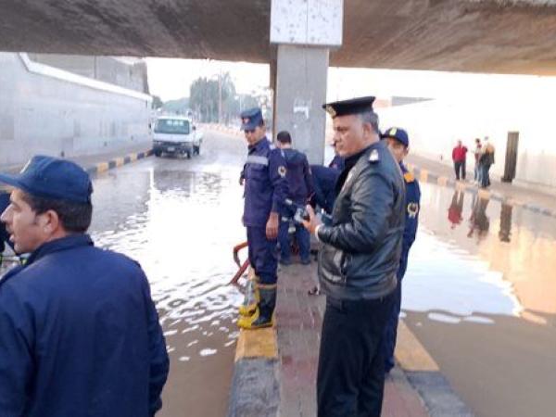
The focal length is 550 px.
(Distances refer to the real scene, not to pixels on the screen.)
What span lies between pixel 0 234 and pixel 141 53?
943cm

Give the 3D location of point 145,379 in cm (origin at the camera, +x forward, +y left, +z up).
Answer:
(182, 43, -56)

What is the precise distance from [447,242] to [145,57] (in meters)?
8.30

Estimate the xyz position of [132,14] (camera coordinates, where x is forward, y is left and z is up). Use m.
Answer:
(8.65, 2.27, 3.02)

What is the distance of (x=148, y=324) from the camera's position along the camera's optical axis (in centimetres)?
188

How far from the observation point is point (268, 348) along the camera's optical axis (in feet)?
14.0

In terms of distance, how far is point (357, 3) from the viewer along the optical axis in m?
7.37

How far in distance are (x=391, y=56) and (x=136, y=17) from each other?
5.67m

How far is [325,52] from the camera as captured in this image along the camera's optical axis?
722cm

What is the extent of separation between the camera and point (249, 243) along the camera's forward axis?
15.5 ft

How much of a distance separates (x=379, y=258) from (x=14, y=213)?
1.56 m

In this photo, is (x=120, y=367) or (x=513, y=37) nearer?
(x=120, y=367)

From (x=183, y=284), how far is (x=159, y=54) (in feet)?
24.7

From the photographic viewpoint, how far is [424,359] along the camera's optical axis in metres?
4.28

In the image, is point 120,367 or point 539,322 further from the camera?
point 539,322

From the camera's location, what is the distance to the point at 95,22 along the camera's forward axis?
30.9 ft

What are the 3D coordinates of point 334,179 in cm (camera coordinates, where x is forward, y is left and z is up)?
(625, -65, 33)

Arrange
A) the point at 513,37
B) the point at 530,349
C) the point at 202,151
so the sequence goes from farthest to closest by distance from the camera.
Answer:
the point at 202,151 → the point at 513,37 → the point at 530,349

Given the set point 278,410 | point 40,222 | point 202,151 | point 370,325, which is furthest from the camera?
point 202,151

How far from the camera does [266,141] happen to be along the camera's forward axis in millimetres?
4724

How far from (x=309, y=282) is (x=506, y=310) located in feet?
7.35

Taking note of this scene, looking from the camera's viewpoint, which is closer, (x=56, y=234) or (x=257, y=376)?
(x=56, y=234)

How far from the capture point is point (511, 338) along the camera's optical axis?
5319 millimetres
